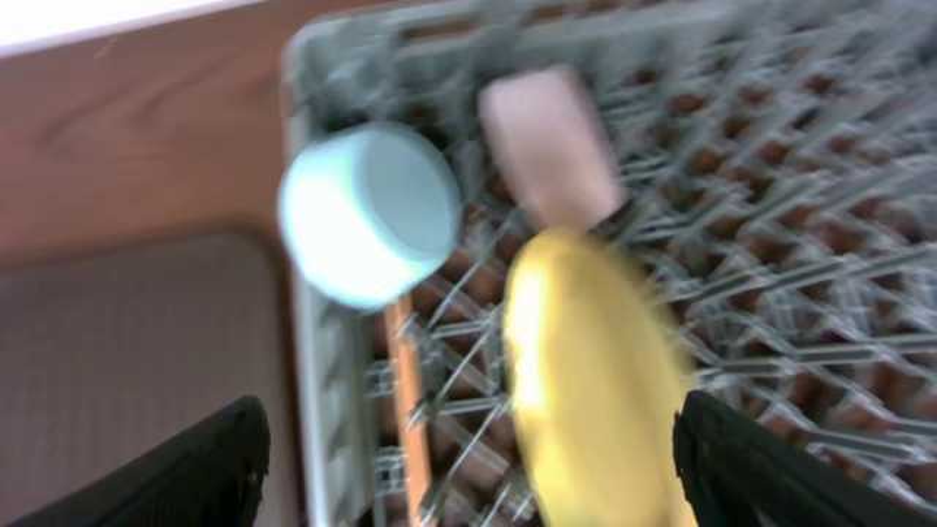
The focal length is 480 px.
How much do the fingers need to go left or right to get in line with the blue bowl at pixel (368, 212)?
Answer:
5.6 centimeters left.
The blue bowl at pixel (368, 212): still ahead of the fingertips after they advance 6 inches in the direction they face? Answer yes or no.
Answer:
Yes.
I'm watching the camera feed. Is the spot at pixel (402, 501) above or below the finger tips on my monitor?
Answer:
Below.
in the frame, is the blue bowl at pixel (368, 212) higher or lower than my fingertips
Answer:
Higher.
